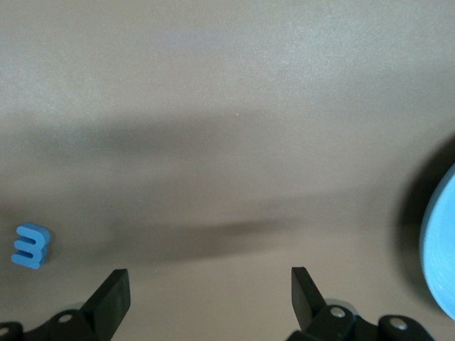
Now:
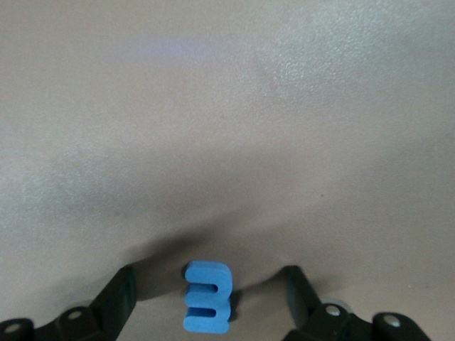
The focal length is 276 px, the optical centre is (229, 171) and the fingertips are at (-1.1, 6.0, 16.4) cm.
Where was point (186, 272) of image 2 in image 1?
[17, 228]
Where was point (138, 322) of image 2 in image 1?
out of view
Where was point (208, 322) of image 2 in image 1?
[27, 260]
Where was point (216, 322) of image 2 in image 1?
[32, 261]
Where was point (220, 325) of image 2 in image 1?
[34, 263]
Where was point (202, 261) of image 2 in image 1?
[31, 223]
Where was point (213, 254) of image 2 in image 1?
[39, 221]
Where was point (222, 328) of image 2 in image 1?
[35, 266]
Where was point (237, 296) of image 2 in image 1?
[51, 250]
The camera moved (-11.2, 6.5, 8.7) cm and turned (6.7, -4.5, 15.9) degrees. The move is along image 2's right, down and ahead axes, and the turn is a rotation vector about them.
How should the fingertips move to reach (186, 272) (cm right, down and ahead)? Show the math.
Same point in image 1: (17, 228)
Lens distortion: small
Without the rotation = (17, 228) rotated by (-6.7, 4.5, -15.9) degrees = (69, 311)
Parallax in x = 69 - 186 = -117 px
Pixels from centre = 69 - 229 = -160 px
Depth = (focal length * move right - pixels from centre * move ahead) / parallax = (276 * (-11.2) - (-160) * 8.7) / (-117) = (-3091.2 - (-1392)) / (-117) = -1699.2 / (-117) = 14.5 cm
Right of the camera = (x - centre x) * depth / focal length = (186 - 229) * 14.5 / 276 = -2.3 cm
Down from the camera = (y - centre y) * depth / focal length = (272 - 171) * 14.5 / 276 = 5.3 cm
From the fingertips = (right, down, depth) - fingertips = (-2.3, 5.3, 14.5) - (-1.1, 6.0, 16.4) = (-1.2, -0.7, -1.9) cm
Between the fingers? yes
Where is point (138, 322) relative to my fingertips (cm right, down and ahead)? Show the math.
Same point in image 1: out of view, so can't triangulate
Depth ~ 15.3 cm
Right of the camera = (x - centre x) * depth / focal length = (138 - 229) * 15.3 / 276 = -5.0 cm
Down from the camera = (y - centre y) * depth / focal length = (322 - 171) * 15.3 / 276 = 8.4 cm
From the fingertips = (right, down, depth) - fingertips = (-5.0, 8.4, 15.3) - (-1.1, 6.0, 16.4) = (-3.9, 2.4, -1.1) cm
Between the fingers? no
